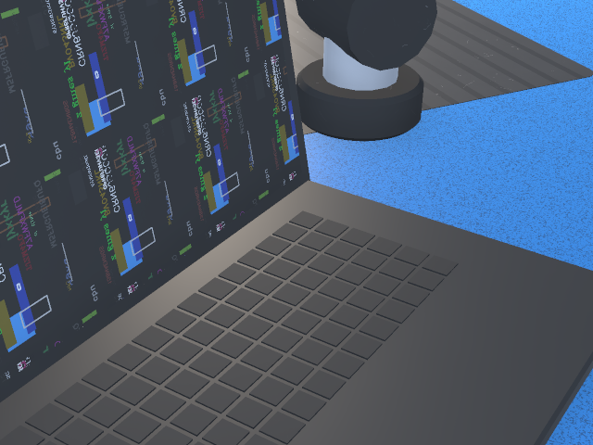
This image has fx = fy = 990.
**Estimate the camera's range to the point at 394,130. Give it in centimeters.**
~76.5 cm.

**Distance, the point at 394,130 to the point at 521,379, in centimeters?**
~30.4 cm.

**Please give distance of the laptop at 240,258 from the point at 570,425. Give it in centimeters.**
~21.4 cm.

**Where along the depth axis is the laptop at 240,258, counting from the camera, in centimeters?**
~59.5 cm.

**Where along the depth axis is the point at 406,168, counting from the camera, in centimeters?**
~72.9 cm.

